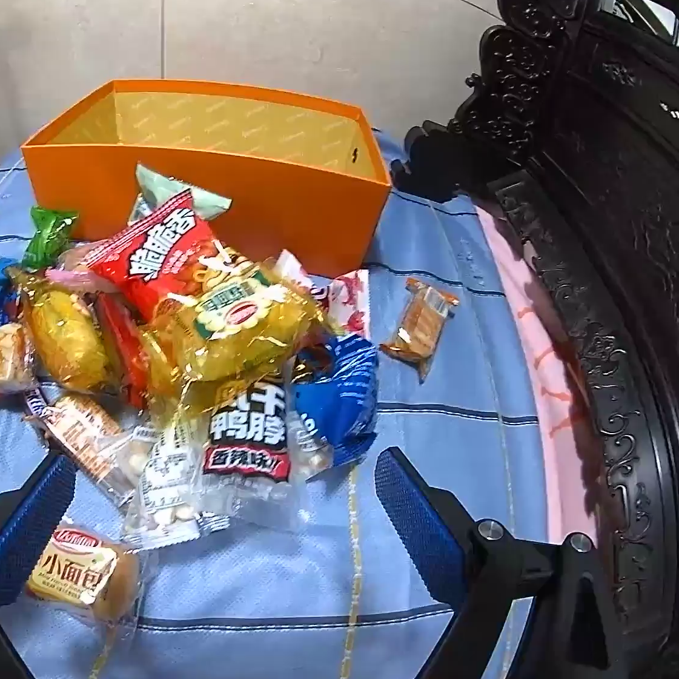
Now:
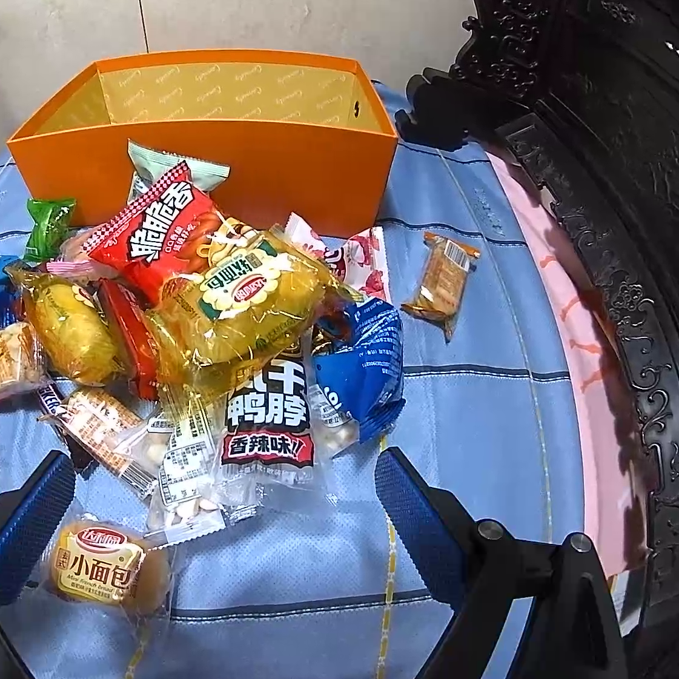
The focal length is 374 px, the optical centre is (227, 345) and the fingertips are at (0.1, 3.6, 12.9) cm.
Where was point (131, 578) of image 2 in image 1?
[103, 580]
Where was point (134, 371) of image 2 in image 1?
[126, 380]
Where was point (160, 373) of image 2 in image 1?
[150, 384]
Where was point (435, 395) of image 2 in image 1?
[406, 431]
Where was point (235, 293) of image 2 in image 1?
[228, 316]
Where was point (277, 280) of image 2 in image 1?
[268, 308]
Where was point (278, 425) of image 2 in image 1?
[258, 442]
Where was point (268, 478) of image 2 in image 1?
[244, 491]
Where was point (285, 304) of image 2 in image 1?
[273, 331]
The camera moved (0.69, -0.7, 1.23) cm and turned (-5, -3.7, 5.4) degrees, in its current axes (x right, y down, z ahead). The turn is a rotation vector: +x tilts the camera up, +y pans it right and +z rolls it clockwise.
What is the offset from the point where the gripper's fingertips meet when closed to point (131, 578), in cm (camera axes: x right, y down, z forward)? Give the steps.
In image 1: (103, 580)
Lens distortion: too large to triangulate
Estimated depth ≈ 16.7 cm
Right of the camera ≈ -5.1 cm
Down from the camera ≈ 12.4 cm
From the fingertips = (right, down, depth) - fingertips = (-5.1, 12.4, 16.7) - (0.1, 3.6, 12.9) = (-5.2, 8.8, 3.8) cm
Between the fingers? no
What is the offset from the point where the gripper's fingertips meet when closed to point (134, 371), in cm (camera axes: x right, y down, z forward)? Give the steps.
In image 1: (126, 380)
Lens distortion: small
With the camera's turn undone = (126, 380) rotated by (5, 3.7, -5.4) degrees = (154, 355)
Shift in x = 154 - 134 = 20 px
Pixels from centre = 154 - 227 = -73 px
Depth = (focal length · move right - pixels from centre · move ahead) / shift = (374 · 0.69 - (-73) · 1.23) / 20 = (258.06 - (-89.79)) / 20 = 347.85 / 20 = 17.4 cm
Right of the camera = (x - centre x) · depth / focal length = (134 - 227) · 17.4 / 374 = -4.3 cm
Down from the camera = (y - centre y) · depth / focal length = (371 - 345) · 17.4 / 374 = 1.2 cm
From the fingertips = (right, down, depth) - fingertips = (-4.3, 1.2, 17.4) - (0.1, 3.6, 12.9) = (-4.4, -2.4, 4.5) cm
Between the fingers? no
